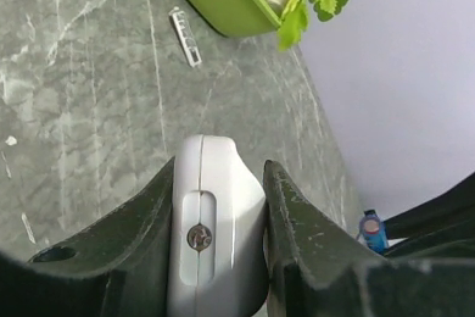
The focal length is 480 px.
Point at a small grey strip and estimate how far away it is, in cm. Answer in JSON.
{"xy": [184, 37], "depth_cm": 47.9}
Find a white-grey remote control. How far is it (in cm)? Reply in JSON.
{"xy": [213, 244], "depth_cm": 9.9}
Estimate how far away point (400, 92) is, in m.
0.784
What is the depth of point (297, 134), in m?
0.664
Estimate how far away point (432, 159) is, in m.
0.779
